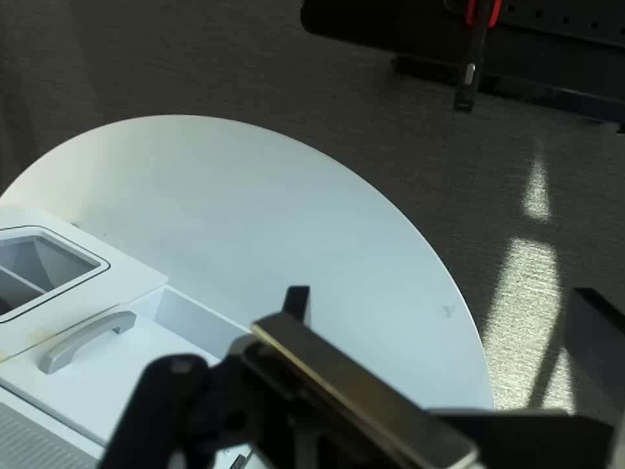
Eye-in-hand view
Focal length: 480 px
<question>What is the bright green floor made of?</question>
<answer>The floor is dark grey, not green; it looks like carpet.</answer>
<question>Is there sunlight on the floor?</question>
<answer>Yes, bright patches of light fall on the floor at the right.</answer>
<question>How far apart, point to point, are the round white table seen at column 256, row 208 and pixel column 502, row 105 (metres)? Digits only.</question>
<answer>0.866</answer>
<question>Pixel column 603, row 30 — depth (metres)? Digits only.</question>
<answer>0.414</answer>
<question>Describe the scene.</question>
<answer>A white surface with a curved edge stands over a dark floor, with a white unit on it that has a handle and an open compartment. Black gripper parts are blurred in the foreground. Patches of sunlight fall on the floor at the right, and a black object with a red part is at the top right.</answer>
